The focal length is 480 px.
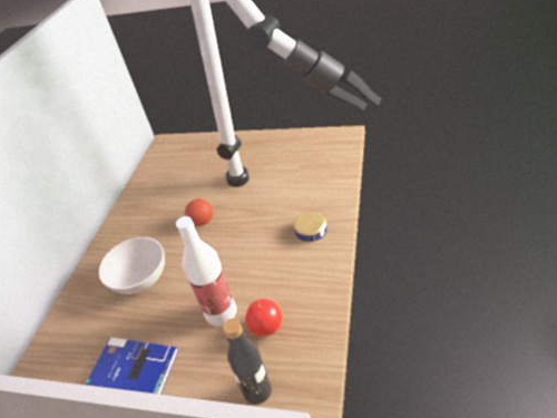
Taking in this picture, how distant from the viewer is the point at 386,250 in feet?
7.744

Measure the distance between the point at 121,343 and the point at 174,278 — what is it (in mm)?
212

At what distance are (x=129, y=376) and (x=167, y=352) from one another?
92 mm

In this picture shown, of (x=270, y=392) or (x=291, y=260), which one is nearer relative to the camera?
(x=270, y=392)

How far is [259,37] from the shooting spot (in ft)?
3.286

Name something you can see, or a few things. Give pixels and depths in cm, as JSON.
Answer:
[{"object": "can", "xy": [310, 226], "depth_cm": 125.4}, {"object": "bowl", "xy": [133, 265], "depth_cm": 129.2}, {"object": "bottle", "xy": [205, 276], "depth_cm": 100.5}]

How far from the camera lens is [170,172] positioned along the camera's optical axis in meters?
1.591

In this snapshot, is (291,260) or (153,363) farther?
(291,260)

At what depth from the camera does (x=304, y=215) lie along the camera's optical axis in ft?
4.224

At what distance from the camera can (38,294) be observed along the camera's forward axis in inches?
48.09

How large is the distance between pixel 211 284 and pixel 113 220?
58.0 centimetres

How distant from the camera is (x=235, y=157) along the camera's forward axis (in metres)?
1.418

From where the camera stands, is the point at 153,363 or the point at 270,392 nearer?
the point at 270,392

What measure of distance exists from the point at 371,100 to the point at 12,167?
2.813ft

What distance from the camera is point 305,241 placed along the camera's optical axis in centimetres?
125.9

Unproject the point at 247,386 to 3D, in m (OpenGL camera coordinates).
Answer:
(-0.058, -0.333, -0.921)

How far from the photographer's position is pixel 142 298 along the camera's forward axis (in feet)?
3.993

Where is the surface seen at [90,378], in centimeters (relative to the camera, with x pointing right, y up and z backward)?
(-41.2, -37.2, -105.7)
